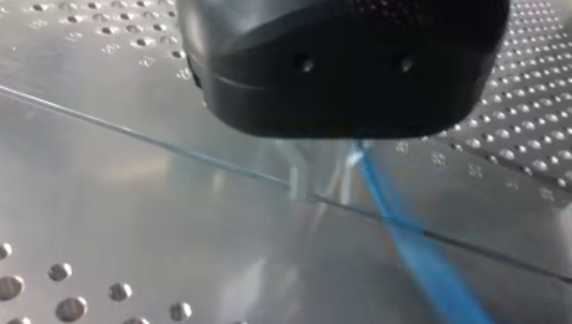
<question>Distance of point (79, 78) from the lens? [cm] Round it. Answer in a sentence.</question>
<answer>Along the camera's viewing axis, point (79, 78) is 21 centimetres out.</answer>
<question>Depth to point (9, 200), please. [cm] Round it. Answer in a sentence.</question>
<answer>In camera coordinates, point (9, 200) has a depth of 16 centimetres.</answer>
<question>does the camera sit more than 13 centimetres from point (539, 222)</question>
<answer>Yes.</answer>
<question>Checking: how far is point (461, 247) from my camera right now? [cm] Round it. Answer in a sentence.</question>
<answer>From the lens, point (461, 247) is about 19 centimetres away.</answer>
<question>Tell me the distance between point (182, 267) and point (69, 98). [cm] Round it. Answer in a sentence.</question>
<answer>distance from point (182, 267) to point (69, 98) is roughly 10 centimetres</answer>
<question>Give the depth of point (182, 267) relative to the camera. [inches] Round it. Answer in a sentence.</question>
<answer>Along the camera's viewing axis, point (182, 267) is 6 inches out.</answer>
